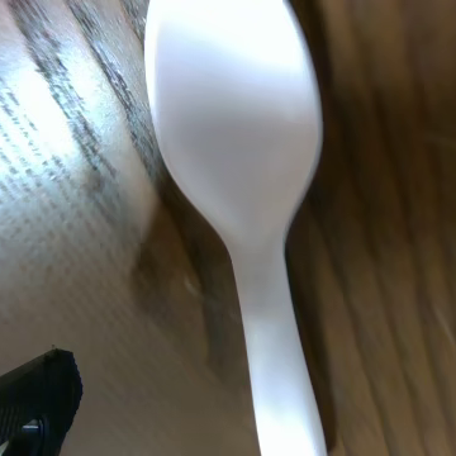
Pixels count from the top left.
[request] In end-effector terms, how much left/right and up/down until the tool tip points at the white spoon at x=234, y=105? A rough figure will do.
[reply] 1 centimetre left / 6 centimetres up
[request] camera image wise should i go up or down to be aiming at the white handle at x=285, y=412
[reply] down
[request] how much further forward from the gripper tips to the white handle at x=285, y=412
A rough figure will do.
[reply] 2 centimetres
